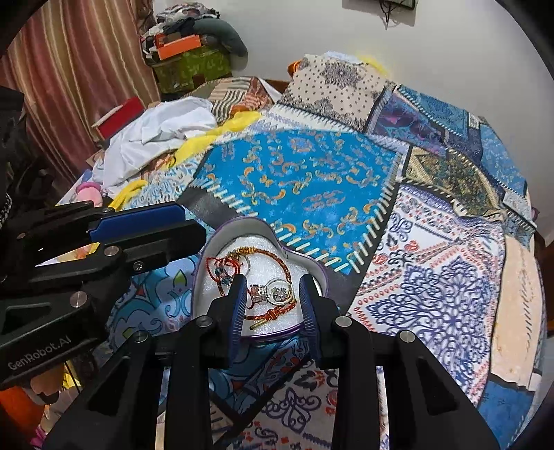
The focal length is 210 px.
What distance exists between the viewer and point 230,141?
0.860ft

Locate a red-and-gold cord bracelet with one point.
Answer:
[277, 256]

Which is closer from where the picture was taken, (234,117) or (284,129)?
(284,129)

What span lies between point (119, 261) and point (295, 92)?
0.532 m

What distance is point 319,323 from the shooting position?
0.257ft

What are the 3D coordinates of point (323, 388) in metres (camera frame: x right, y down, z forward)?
(0.032, 0.095, 0.098)

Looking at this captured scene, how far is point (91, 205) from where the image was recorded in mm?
108

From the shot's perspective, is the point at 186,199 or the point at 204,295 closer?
the point at 204,295

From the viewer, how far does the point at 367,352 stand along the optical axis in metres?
0.058

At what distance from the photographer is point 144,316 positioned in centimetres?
16.0

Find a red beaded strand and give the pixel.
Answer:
[216,267]

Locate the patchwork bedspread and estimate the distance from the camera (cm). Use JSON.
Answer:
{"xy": [305, 187], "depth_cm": 23.0}

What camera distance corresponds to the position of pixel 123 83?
1.034m

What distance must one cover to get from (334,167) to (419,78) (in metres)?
1.237

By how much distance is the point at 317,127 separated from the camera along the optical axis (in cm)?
41.6

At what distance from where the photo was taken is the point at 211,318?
0.255ft

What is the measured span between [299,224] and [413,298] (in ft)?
0.419

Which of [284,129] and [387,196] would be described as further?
[284,129]

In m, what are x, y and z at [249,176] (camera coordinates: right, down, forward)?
(-0.023, -0.058, 0.231)

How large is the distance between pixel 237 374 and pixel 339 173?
0.228 m
